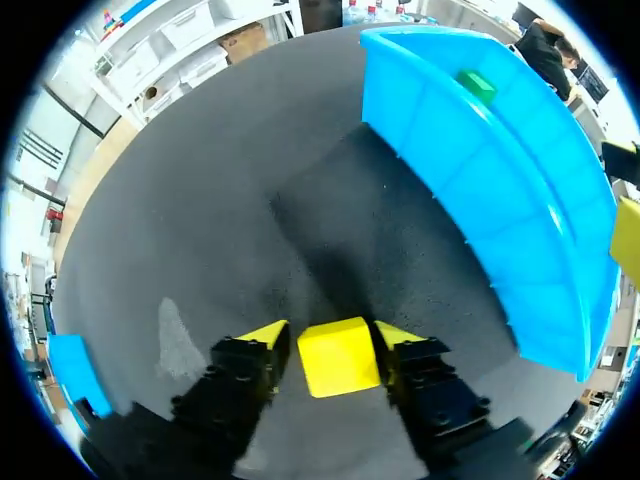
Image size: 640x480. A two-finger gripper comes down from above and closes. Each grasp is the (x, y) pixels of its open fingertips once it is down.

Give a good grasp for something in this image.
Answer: [[290, 357], [387, 337]]

